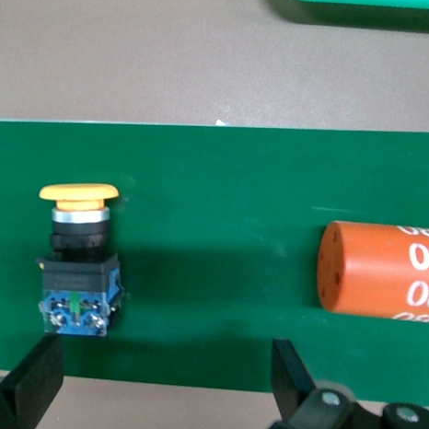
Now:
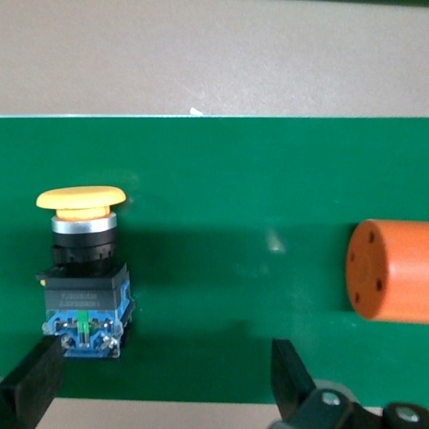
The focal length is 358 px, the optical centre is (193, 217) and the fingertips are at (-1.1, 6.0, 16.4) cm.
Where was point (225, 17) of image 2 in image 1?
[251, 39]
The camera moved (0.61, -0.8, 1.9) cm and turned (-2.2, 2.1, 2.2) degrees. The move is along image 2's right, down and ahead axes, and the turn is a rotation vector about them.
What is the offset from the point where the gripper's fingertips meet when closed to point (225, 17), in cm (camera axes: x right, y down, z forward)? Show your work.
Same point in image 1: (251, 39)
Lens distortion: small
With the camera's turn undone = (251, 39) rotated by (2.2, -2.1, -2.2) degrees = (231, 21)
Shift in x = 231 - 225 = 6 px, too small to triangulate
Estimated depth ≈ 23.3 cm
Right of the camera ≈ 2.1 cm
Down from the camera ≈ -13.2 cm
Offset = (right, down, depth) - fingertips = (2.1, -13.2, 23.3) - (-1.1, 6.0, 16.4) = (3.2, -19.2, 6.9) cm
Between the fingers? no
